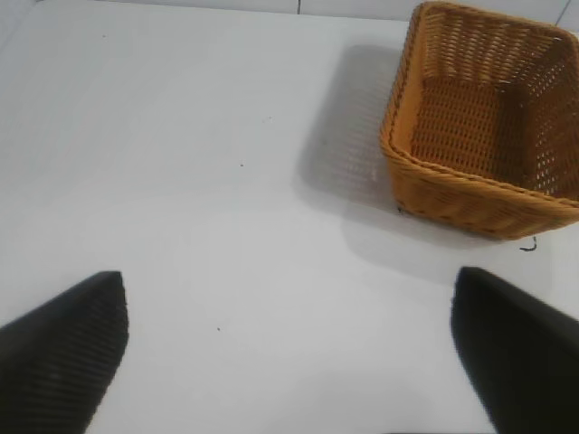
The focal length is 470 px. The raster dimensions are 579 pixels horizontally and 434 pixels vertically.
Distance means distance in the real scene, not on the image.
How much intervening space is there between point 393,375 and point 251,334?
11.6cm

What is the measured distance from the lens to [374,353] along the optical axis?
379 mm

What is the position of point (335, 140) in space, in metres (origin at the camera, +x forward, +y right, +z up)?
(0.522, 0.045, 0.072)

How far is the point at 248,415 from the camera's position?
1.127 feet

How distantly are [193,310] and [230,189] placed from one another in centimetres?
13.2

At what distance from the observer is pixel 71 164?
1.551 ft

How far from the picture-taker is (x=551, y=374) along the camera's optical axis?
8.3cm

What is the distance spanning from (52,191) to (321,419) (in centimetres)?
32.3

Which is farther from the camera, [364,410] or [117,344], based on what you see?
[364,410]

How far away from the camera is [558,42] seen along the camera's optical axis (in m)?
0.53

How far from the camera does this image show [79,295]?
4.00 inches

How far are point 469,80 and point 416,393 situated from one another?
0.39m

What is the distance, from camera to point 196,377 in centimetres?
35.7

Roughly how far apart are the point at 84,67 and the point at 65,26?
0.09 m

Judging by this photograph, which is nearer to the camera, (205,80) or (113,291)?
(113,291)

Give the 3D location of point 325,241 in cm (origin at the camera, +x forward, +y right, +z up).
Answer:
(43.9, 2.8, -3.5)

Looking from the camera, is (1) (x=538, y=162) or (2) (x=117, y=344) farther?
(1) (x=538, y=162)

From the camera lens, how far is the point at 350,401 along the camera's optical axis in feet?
1.17

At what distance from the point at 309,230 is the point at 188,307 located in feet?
0.43

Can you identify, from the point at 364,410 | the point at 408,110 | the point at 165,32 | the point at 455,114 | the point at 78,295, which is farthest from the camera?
the point at 165,32

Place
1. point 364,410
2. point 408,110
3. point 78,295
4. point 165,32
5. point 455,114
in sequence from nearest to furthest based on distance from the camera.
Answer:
point 78,295, point 364,410, point 408,110, point 455,114, point 165,32

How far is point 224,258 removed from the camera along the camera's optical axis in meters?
0.42

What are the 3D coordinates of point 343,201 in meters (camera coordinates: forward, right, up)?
(0.471, 0.049, 0.004)
